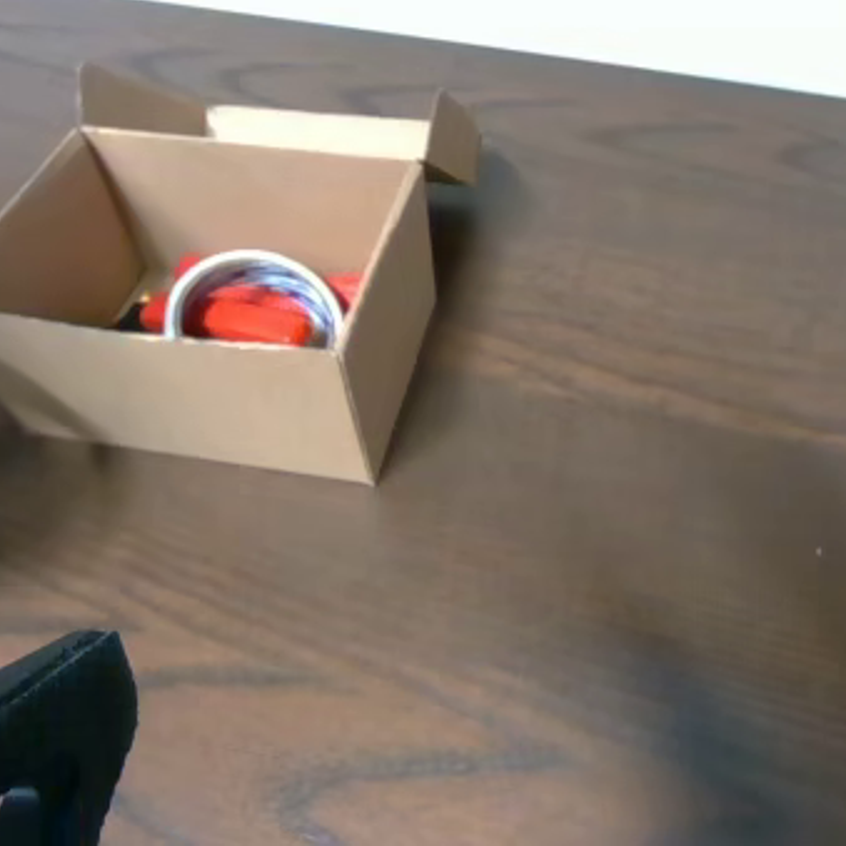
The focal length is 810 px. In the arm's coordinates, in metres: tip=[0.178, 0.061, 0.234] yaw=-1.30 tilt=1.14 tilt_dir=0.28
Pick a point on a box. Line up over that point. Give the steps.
Box: at (178, 175)
Going straight down, the gripper lands: below the picture
Error right in the picture: about -0.189 m
Error up in the picture: about 0.344 m
Picture right, in the arm's axes = (cos(yaw), sin(yaw)) = (cos(-1.30), sin(-1.30)) = (0.267, -0.964)
Picture up, in the arm's axes = (-sin(yaw), cos(yaw)) = (0.964, 0.267)
Move = error right * picture right + error up * picture up = -0.189 * (0.267, -0.964) + 0.344 * (0.964, 0.267) = (0.281, 0.274) m
Target = tip + move = (0.178, 0.061) + (0.281, 0.274) = (0.459, 0.335) m
Distance to move = sqrt(0.281^2 + 0.274^2) = 0.392 m
Lined up before the move (within 0.02 m)? 0.392 >= 0.02, so no
